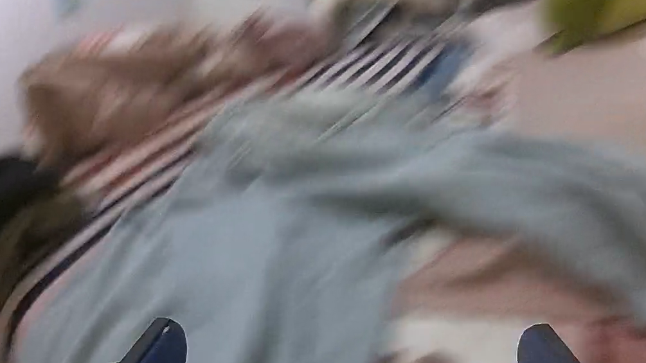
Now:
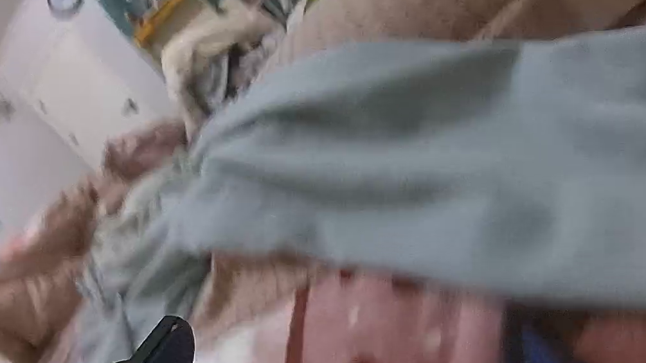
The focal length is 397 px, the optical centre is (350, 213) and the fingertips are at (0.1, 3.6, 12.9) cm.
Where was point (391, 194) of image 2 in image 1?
out of view
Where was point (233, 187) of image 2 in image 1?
[578, 213]
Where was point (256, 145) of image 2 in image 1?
[630, 203]
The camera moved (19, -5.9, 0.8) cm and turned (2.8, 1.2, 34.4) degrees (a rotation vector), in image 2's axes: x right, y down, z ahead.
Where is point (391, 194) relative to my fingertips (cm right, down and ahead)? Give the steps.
Same point in image 1: out of view, so can't triangulate
Depth by eye: about 15.4 cm
Right of the camera = (x - centre x) * depth / focal length = (391 - 350) * 15.4 / 397 = 1.6 cm
Down from the camera = (y - centre y) * depth / focal length = (194 - 213) * 15.4 / 397 = -0.7 cm
From the fingertips = (right, down, depth) - fingertips = (1.6, -0.7, 15.4) - (0.1, 3.6, 12.9) = (1.5, -4.3, 2.5) cm
If I closed now, would that point be between the fingertips? no
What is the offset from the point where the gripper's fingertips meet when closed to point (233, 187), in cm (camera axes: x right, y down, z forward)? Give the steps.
Same point in image 1: (578, 213)
Lens distortion: too large to triangulate
Depth by eye: about 22.6 cm
Right of the camera = (x - centre x) * depth / focal length = (233 - 350) * 22.6 / 397 = -6.7 cm
Down from the camera = (y - centre y) * depth / focal length = (187 - 213) * 22.6 / 397 = -1.5 cm
From the fingertips = (right, down, depth) - fingertips = (-6.7, -1.5, 22.6) - (0.1, 3.6, 12.9) = (-6.8, -5.1, 9.7) cm
If I closed now, would that point be between the fingertips? no
